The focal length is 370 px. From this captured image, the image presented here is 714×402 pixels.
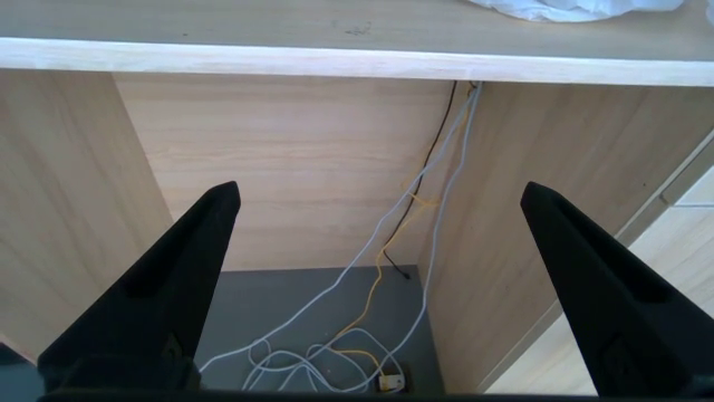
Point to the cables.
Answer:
(368, 278)

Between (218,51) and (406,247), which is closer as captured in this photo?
(218,51)

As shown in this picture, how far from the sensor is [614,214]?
1.503 feet

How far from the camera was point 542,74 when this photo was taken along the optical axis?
260 mm

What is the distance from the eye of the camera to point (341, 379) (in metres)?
1.089

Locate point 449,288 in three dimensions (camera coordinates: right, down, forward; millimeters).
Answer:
(271, 227, 1044)

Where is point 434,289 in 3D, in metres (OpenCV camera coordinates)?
(0.257, 0.258, 1.167)

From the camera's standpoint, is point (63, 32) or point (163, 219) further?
point (163, 219)

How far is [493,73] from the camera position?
25.7 cm

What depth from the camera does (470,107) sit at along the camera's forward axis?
83.2 centimetres

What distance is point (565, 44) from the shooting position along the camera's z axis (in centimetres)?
27.5

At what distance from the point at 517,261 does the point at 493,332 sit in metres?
0.192

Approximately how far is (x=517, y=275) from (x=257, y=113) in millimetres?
665

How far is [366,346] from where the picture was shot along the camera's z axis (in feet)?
3.779

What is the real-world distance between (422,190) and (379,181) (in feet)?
0.430

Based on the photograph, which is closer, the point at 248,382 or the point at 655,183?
the point at 655,183

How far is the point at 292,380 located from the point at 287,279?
33.1cm

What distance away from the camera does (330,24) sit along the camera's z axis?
0.267 meters
